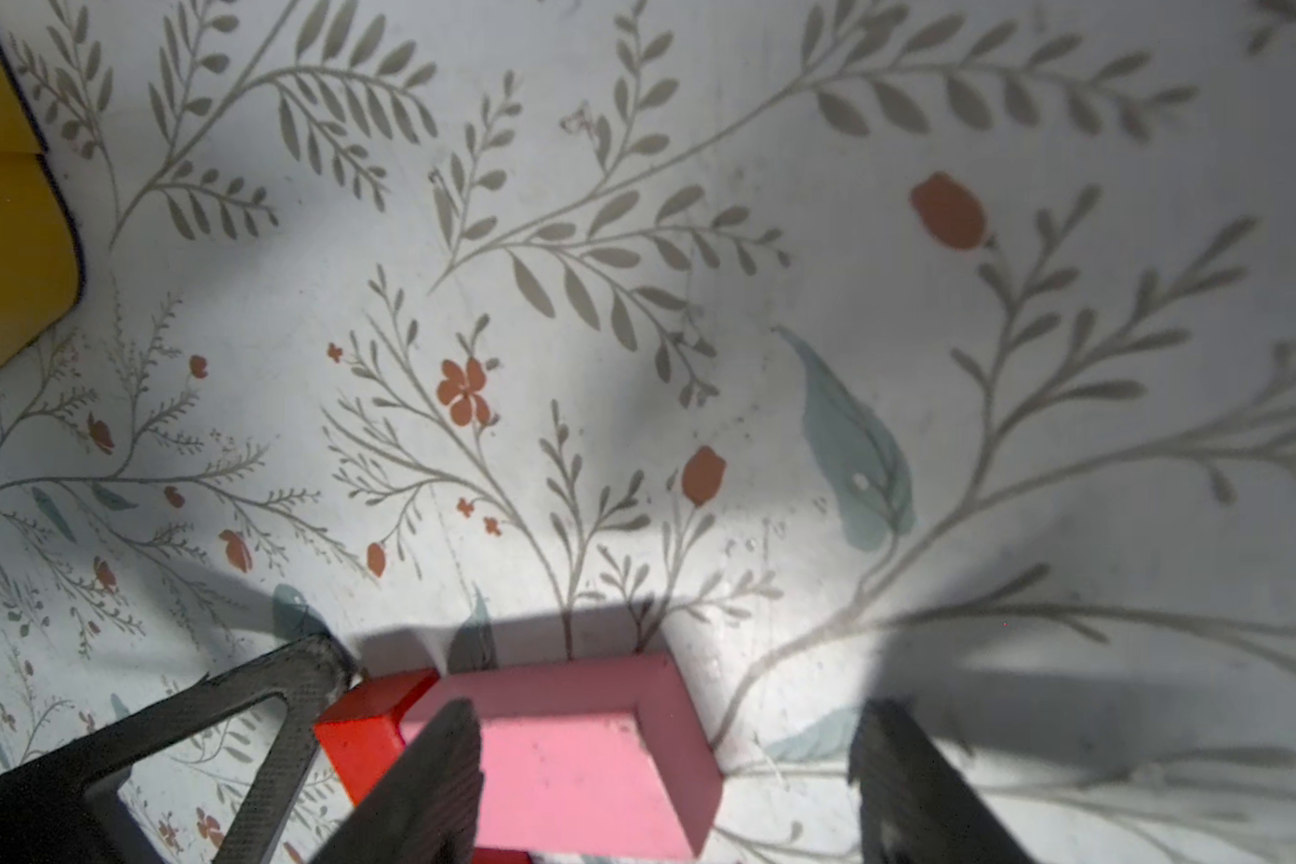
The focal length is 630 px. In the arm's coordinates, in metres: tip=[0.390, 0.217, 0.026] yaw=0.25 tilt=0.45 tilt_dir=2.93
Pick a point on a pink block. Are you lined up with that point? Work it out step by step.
Pink block: pixel (594, 750)
Spot straight below the gripper: (720, 660)
Gap right in the image ≈ -0.016 m
Gap up in the image ≈ -0.010 m
Image right, in the arm's axes = (cos(yaw), sin(yaw)) = (cos(0.25), sin(0.25)) = (0.969, 0.247)
Image up, in the arm's axes = (-sin(yaw), cos(yaw)) = (-0.247, 0.969)
Move = gap right × image right + gap up × image up = -0.016 × (0.969, 0.247) + (-0.010) × (-0.247, 0.969) = (-0.013, -0.014) m
Goal = tip + move = (0.390, 0.217) + (-0.013, -0.014) = (0.377, 0.203) m
Length of the move = √((-0.013)² + (-0.014)²) = 0.019 m
Lined up (within 0.02 m)? 0.019 < 0.02, so yes
